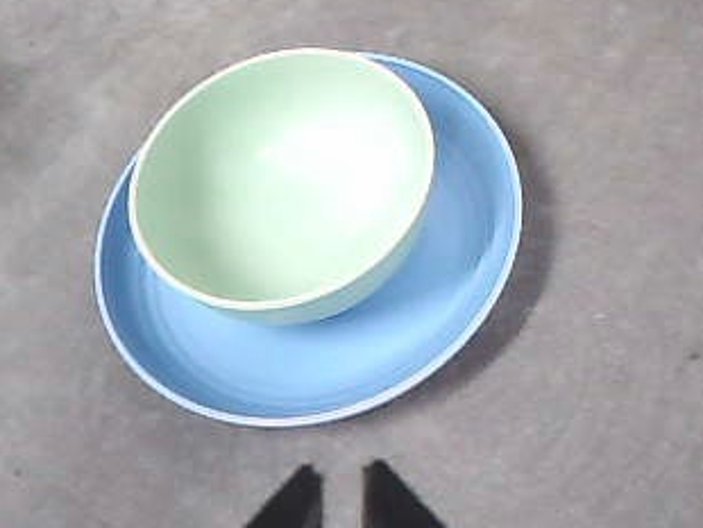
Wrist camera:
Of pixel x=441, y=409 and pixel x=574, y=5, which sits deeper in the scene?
Pixel x=574, y=5
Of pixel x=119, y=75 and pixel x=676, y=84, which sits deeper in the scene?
Pixel x=119, y=75
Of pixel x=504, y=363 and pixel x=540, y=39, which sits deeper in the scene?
Pixel x=540, y=39
